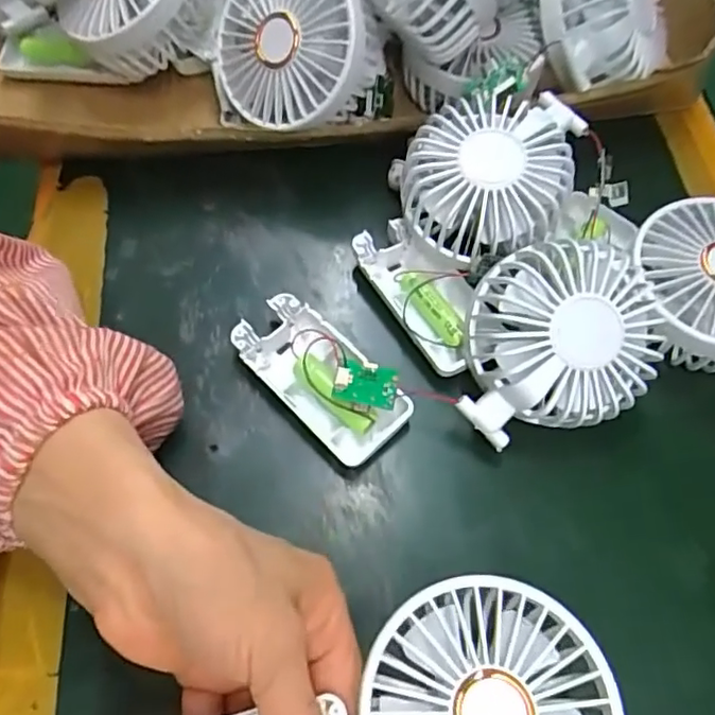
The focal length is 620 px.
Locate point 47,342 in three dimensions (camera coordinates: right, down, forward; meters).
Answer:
(-0.122, -0.006, 0.243)

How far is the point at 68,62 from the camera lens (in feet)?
1.287

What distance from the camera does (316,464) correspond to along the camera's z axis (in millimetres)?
297

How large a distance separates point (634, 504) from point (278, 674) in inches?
7.59

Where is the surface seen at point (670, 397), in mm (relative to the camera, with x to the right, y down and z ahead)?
(163, 21, 321)

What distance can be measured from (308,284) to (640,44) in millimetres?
237

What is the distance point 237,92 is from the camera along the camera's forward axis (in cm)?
35.2

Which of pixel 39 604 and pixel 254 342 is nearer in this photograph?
pixel 39 604

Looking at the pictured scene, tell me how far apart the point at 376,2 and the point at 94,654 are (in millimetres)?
334

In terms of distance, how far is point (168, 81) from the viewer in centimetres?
40.5

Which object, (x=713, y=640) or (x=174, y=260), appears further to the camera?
(x=174, y=260)

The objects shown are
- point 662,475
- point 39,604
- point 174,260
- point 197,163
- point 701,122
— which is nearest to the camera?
point 39,604

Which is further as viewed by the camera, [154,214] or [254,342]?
[154,214]

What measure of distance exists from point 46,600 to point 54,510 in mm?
75

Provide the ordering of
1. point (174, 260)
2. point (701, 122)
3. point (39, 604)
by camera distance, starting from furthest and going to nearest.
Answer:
point (701, 122) → point (174, 260) → point (39, 604)

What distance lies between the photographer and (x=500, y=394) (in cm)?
28.2

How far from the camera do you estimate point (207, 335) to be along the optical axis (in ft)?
1.067

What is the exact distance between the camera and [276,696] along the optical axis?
0.196m

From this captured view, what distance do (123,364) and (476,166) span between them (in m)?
0.192

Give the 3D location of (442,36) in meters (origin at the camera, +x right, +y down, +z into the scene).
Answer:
(0.044, -0.166, 0.320)

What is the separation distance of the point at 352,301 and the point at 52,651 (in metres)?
0.213

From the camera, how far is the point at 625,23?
344 millimetres

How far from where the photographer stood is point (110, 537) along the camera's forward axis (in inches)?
8.00
